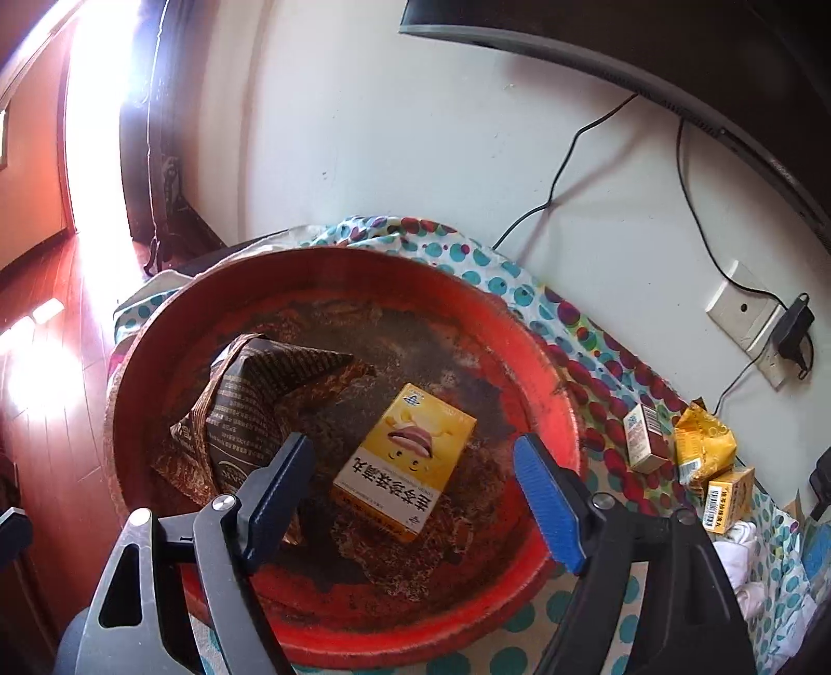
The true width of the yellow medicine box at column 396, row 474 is 51 millimetres.
